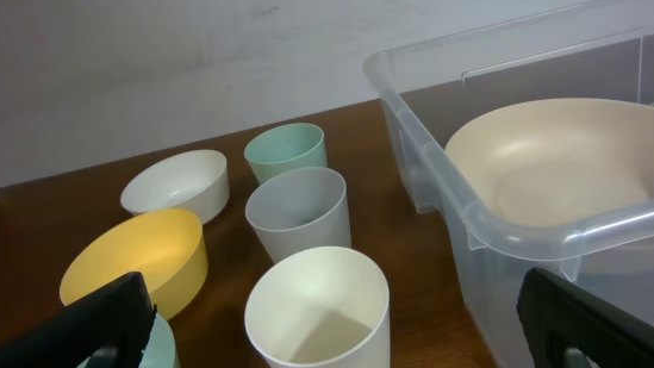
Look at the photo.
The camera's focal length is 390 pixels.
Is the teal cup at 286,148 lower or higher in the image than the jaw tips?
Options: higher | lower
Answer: higher
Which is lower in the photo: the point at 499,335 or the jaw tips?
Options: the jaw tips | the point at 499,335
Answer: the point at 499,335
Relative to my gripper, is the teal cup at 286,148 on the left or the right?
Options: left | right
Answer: left
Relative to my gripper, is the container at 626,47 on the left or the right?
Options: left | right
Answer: right
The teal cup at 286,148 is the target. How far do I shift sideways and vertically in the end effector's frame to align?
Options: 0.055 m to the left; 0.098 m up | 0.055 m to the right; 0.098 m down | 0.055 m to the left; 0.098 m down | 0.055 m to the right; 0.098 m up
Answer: 0.055 m to the left; 0.098 m down
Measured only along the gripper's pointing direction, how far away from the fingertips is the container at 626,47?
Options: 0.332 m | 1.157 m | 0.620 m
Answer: 0.332 m
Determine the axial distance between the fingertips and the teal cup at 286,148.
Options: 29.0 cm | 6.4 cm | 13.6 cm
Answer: 29.0 cm
